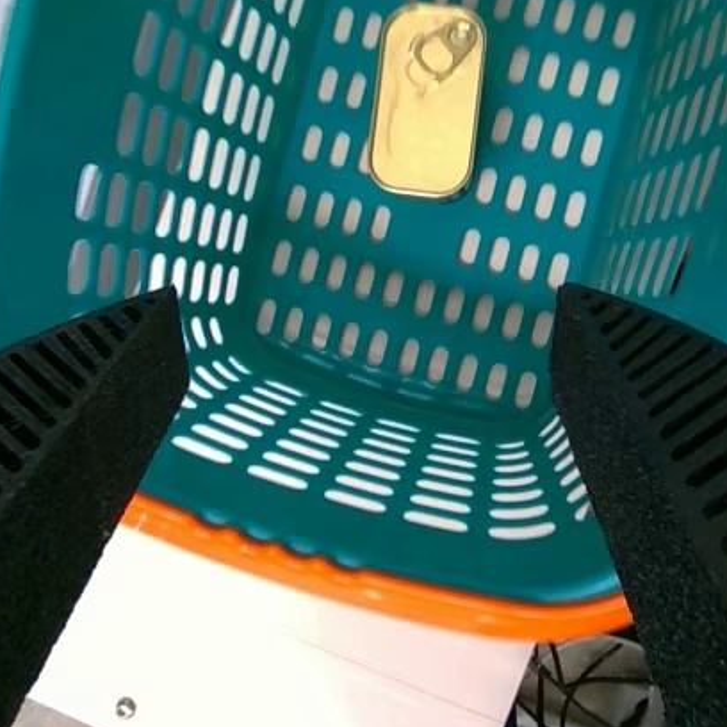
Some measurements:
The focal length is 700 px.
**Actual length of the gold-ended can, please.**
around 9.1 cm

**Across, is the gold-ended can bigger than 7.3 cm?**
no

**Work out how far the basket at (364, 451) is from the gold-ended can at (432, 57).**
around 18.7 cm

